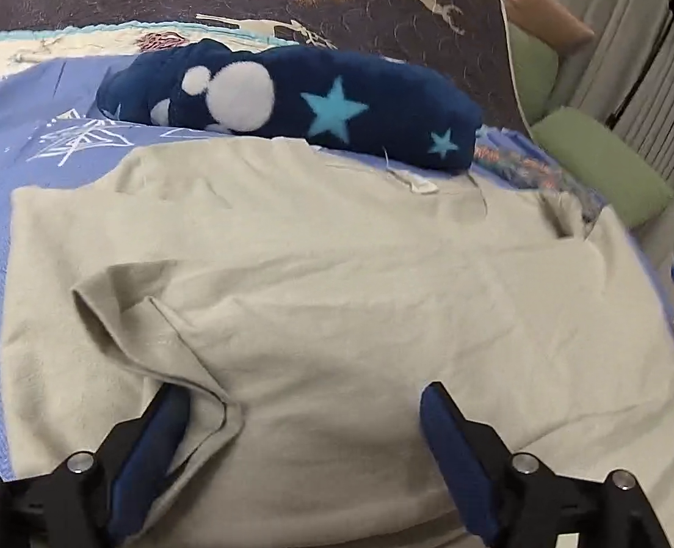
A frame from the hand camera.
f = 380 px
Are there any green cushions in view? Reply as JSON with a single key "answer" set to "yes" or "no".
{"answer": "yes"}

Checking: how far is the beige T-shirt at (x=341, y=291) from the point at (x=247, y=278)? Use a full sentence.
Going straight from the beige T-shirt at (x=341, y=291) to the point at (x=247, y=278) covers 1.6in.

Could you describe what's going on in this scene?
A two-fingered gripper with blue pads is reaching toward a wrinkled beige garment spread on a blue patterned sheet, with a fold of the fabric bunched up by the left finger. Behind the garment lies a rolled or folded dark blue fabric item with stars and white circles. Green cushions and grey curtains can be seen in the background on the right.

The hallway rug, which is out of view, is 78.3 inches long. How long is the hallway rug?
78.3 inches

Who is nearer to the camera, the point at (x=427, y=11) or the point at (x=256, y=43)? Use a full sentence.
Weighing the point at (x=427, y=11) against the point at (x=256, y=43) for camera distance, the nearer is the point at (x=256, y=43).

Give the depth of the point at (x=555, y=442) relative to the camera. Use a full sentence.
From where the picture was taken, the point at (x=555, y=442) is about 5.5in away.

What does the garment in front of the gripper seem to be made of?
Soft woven or knit fabric

Give me the depth of the beige T-shirt at (x=341, y=291). Use a full sentence.
Relative to the camera, the beige T-shirt at (x=341, y=291) sits at a depth of 6.3in.

